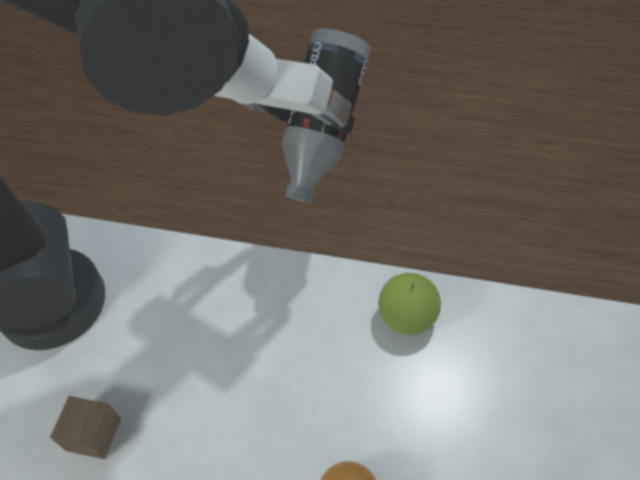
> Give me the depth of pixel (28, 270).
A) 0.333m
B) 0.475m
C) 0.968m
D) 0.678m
D
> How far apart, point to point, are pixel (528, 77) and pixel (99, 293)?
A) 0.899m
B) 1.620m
B
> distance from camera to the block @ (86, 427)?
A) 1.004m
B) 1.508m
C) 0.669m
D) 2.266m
C
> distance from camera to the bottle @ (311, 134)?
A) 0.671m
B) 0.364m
A
